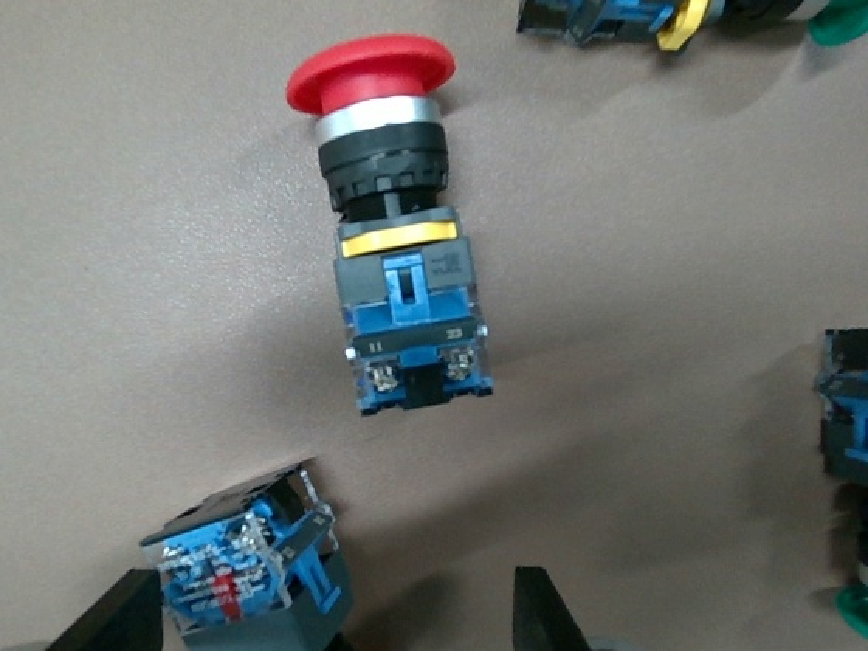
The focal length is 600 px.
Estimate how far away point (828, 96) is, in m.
0.153
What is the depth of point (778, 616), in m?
0.168
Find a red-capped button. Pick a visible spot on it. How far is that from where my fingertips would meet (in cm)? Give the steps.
Where the fingertips would meet: at (339, 579), depth ≈ 16.4 cm
Red-capped button: at (349, 73), depth ≈ 12.4 cm
Ahead = object depth − fingertip depth = 12.4 − 16.4 = -4.0 cm
Right of the fingertips ≈ 0.5 cm
Down from the fingertips ≈ -12.0 cm
Total distance = √(ahead² + right² + down²) = √((-4.0)² + 0.5² + (-12.0)²) = 12.7 cm
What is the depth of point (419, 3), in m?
0.153
